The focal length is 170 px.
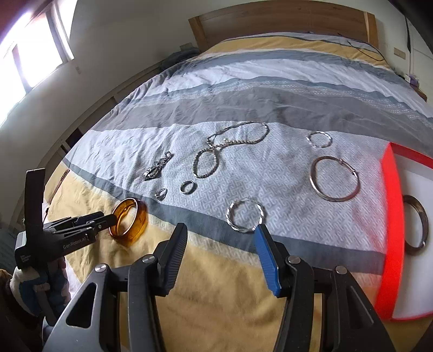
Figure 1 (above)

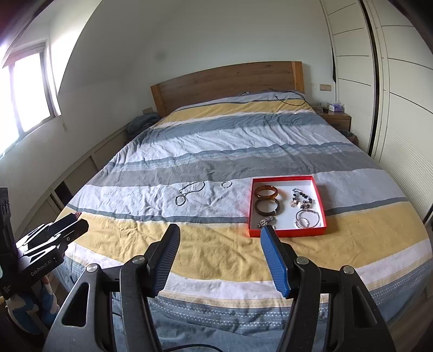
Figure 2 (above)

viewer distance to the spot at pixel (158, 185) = 70 cm
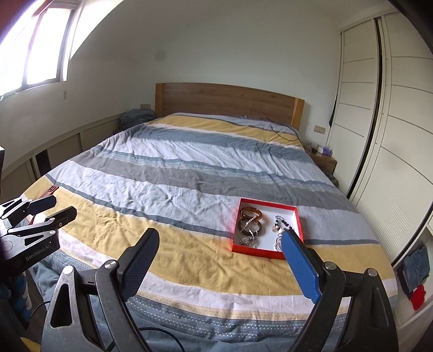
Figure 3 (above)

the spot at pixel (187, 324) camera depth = 24 cm
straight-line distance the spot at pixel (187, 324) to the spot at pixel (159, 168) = 69 cm
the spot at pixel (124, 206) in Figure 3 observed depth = 51 cm
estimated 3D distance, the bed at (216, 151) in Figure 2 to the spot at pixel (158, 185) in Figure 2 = 33 cm
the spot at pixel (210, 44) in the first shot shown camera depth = 130 cm
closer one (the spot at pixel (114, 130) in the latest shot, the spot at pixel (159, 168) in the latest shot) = The spot at pixel (159, 168) in the latest shot
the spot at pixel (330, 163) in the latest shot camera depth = 166 cm
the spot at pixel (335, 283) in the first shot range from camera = 5 cm
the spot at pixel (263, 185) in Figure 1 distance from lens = 19 cm
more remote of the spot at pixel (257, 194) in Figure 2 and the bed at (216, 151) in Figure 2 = The bed at (216, 151) in Figure 2
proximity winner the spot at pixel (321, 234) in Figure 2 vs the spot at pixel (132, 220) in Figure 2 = The spot at pixel (321, 234) in Figure 2
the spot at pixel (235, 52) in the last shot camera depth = 154 cm
